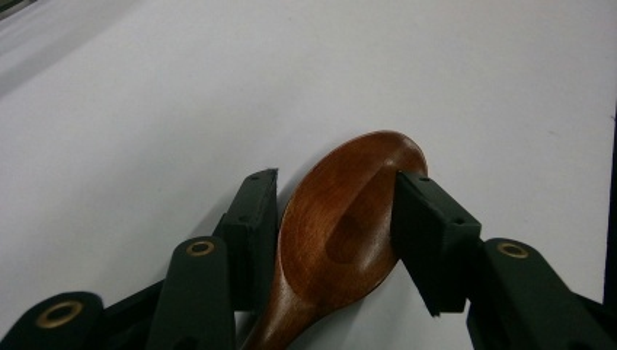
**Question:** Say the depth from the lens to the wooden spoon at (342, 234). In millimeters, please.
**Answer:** Somewhere near 94 millimeters.

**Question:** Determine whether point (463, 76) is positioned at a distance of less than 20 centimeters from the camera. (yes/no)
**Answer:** yes

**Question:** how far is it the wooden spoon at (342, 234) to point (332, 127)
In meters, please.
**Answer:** About 0.055 meters apart.

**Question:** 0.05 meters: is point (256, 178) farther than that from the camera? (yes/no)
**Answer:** yes

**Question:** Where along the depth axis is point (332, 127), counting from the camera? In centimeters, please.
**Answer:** Looks like 13.5 centimeters.

